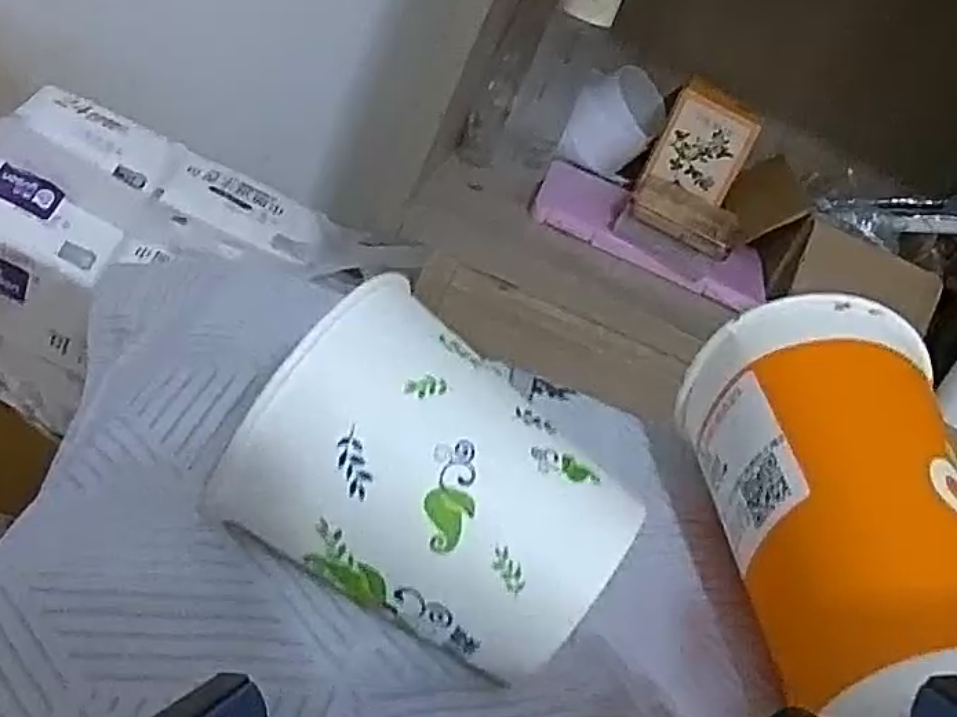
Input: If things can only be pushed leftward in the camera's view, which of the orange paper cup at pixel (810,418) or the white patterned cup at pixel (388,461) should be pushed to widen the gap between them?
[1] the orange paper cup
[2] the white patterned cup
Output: 2
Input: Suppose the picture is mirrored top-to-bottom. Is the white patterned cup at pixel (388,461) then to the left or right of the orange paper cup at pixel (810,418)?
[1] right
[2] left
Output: 2
